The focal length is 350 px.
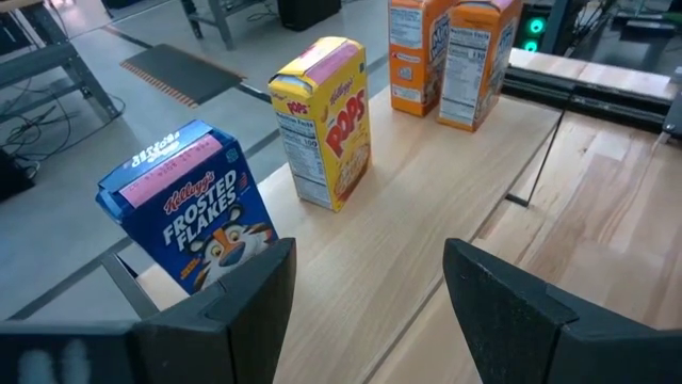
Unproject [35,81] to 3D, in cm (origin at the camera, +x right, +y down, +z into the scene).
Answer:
(-240.0, -88.3, 266.5)

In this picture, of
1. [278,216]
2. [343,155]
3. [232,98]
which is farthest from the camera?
[232,98]

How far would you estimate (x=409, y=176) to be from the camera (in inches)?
12.88

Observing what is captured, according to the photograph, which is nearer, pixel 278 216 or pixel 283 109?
pixel 283 109

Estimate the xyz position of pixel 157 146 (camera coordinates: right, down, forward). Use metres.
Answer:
(-0.103, -0.027, 0.190)

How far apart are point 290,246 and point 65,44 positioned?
3.003m

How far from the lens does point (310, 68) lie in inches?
9.06

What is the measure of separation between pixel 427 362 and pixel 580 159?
1.268 feet

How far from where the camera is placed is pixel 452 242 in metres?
0.103

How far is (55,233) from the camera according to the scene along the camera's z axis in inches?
70.51

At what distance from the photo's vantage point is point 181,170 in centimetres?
18.0

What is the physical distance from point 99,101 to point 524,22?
2.909 m

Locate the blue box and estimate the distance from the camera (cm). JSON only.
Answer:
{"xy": [192, 218], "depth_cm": 19.4}

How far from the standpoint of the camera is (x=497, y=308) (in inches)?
3.00

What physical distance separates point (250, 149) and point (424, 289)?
196.9 centimetres

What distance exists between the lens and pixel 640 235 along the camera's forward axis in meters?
0.415

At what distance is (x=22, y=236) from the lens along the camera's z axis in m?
1.811

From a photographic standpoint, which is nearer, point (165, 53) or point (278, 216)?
point (278, 216)
